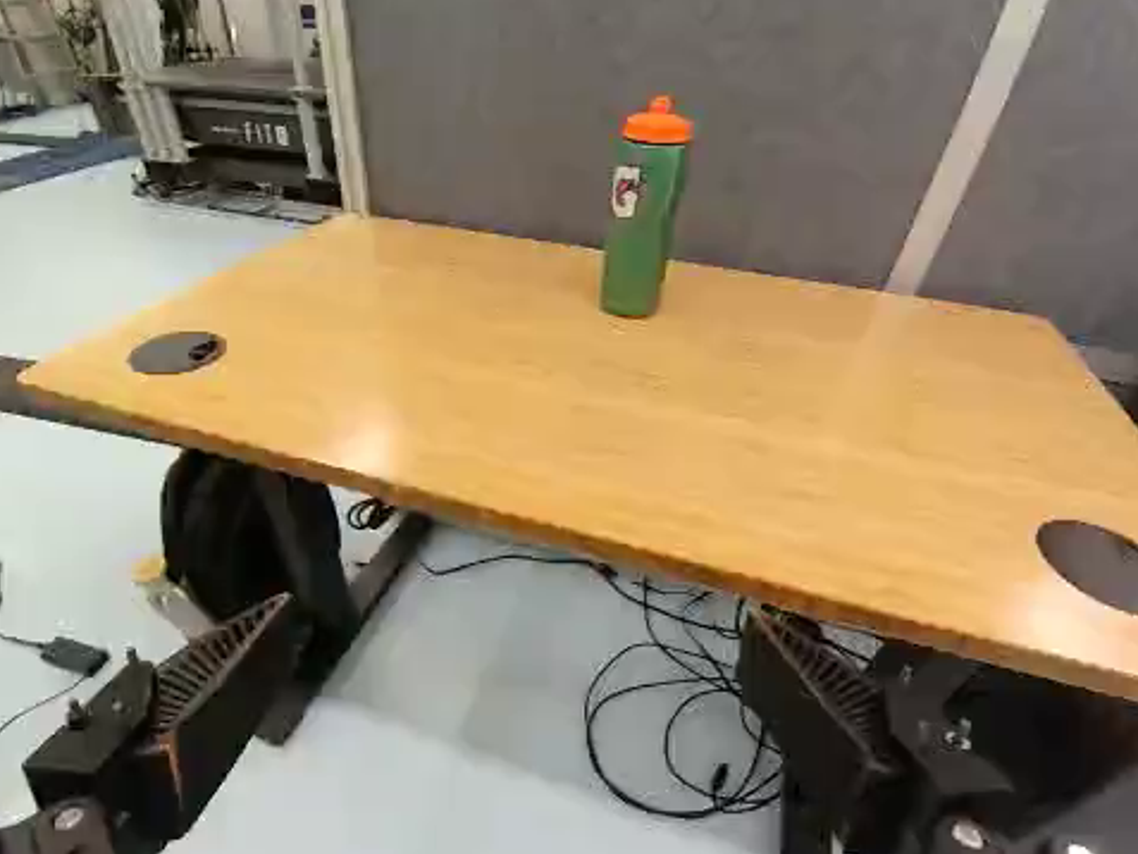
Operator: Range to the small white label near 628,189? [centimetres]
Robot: The depth of the small white label near 628,189 is 60.1 centimetres.
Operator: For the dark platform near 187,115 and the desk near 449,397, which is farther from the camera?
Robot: Looking at the dark platform near 187,115 and the desk near 449,397, the one further back is the dark platform.
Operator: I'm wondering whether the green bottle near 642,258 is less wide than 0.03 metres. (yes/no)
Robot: no
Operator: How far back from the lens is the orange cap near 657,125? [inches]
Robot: The depth of the orange cap near 657,125 is 22.2 inches.
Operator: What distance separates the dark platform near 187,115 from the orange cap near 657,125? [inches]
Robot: The distance of the dark platform near 187,115 from the orange cap near 657,125 is about 125.6 inches.
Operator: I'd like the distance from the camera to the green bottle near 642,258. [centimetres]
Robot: The estimated depth of the green bottle near 642,258 from the camera is 64.1 centimetres.
